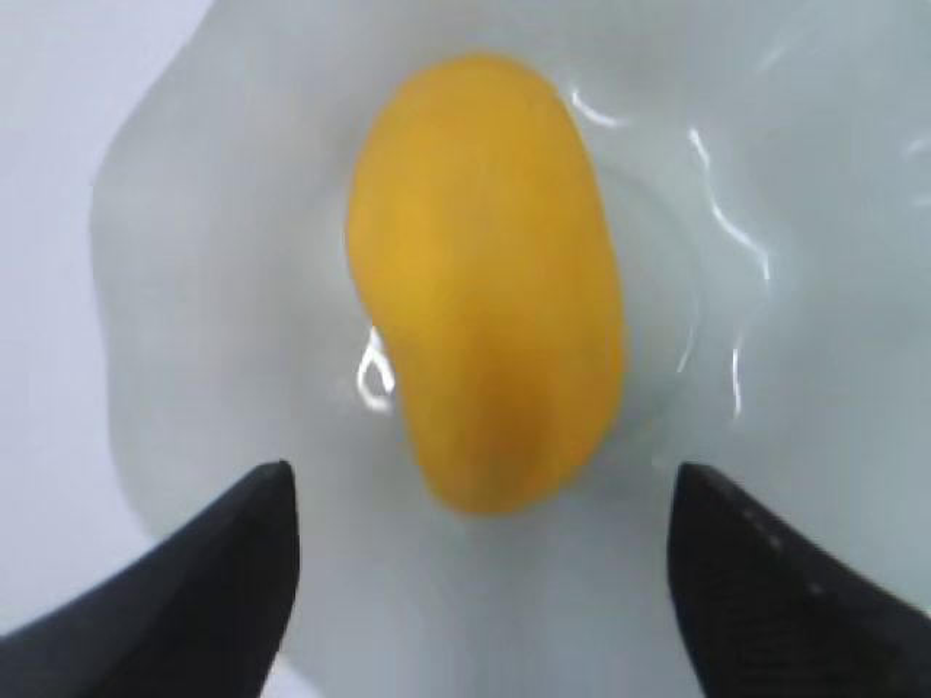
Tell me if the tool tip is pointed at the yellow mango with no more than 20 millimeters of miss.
no
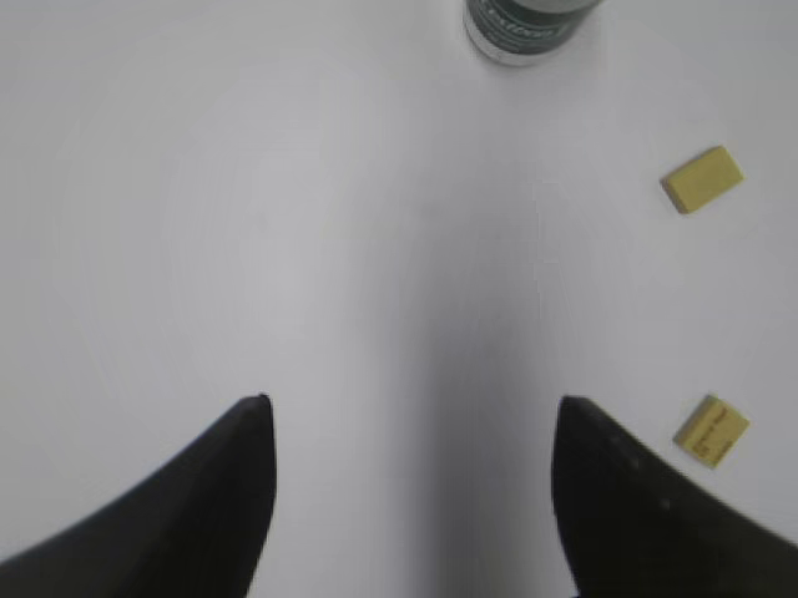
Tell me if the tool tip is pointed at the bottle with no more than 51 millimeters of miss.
no
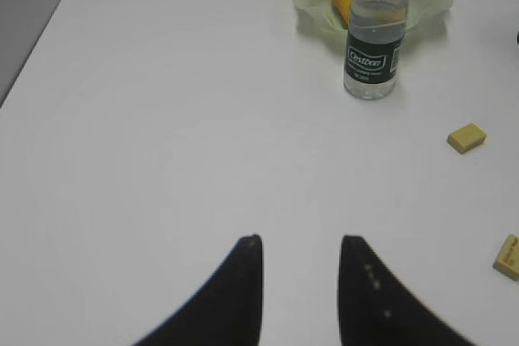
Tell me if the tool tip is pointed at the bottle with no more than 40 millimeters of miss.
no
